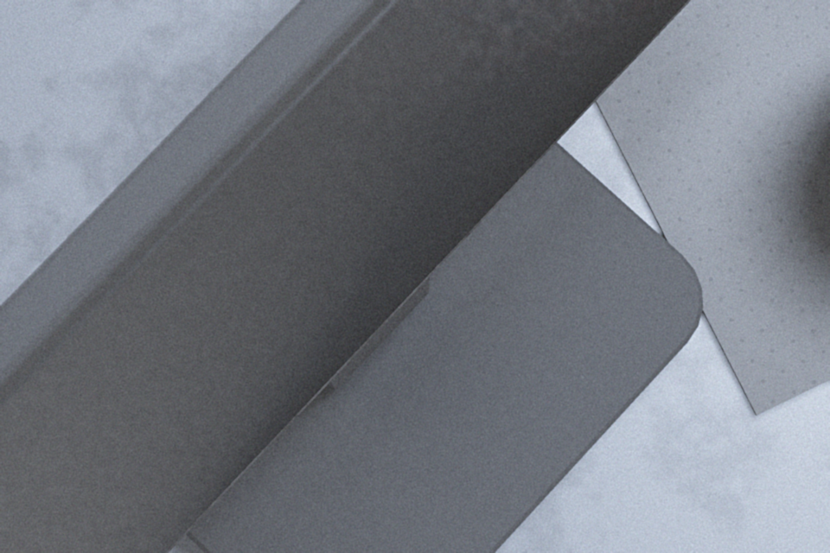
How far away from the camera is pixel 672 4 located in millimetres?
552

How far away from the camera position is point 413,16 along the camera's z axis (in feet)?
0.919

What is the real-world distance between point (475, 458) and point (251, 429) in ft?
0.712

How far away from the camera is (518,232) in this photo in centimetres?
71.3

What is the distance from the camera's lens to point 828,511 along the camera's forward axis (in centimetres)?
70.7

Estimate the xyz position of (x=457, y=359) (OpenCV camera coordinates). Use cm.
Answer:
(1.7, 3.4, 70.5)

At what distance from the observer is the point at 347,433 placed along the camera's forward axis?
70.0 cm

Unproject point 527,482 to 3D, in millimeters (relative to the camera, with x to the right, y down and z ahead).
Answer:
(45, 82, 697)

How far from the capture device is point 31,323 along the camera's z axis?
0.247m

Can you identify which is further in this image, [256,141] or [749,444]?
[749,444]

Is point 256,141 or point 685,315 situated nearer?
point 256,141

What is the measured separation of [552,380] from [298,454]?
0.106 meters

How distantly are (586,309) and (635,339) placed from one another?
2.3cm

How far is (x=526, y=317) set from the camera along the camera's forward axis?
70.7 cm

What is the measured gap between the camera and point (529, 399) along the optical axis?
70.2 centimetres

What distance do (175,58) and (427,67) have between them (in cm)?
43.5

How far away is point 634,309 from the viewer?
0.708 meters

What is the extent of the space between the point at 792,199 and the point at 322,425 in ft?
0.709

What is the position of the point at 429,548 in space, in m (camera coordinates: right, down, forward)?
(0.006, 0.108, 0.693)

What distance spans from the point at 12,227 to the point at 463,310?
19.1cm
